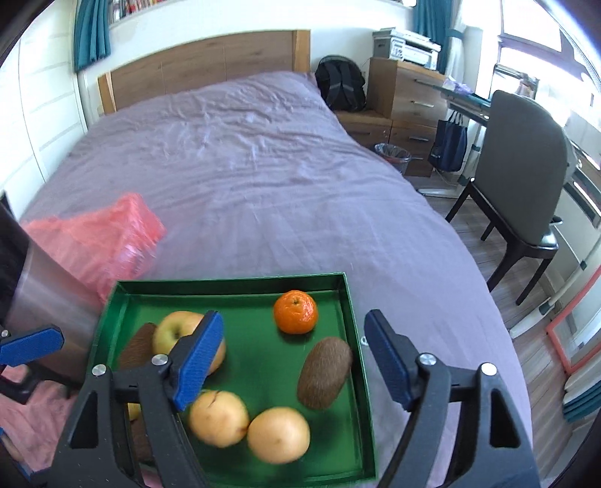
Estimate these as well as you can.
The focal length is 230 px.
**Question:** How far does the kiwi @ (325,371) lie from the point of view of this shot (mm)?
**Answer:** Around 172 mm

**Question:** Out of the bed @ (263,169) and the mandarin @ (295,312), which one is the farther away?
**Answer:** The bed

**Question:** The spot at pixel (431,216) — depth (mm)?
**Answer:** Around 378 mm

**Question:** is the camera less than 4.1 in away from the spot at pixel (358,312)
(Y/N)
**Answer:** N

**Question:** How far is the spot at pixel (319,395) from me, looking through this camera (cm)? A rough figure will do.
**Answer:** Around 16 cm

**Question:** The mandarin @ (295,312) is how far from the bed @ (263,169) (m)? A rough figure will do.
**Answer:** Around 0.36 m

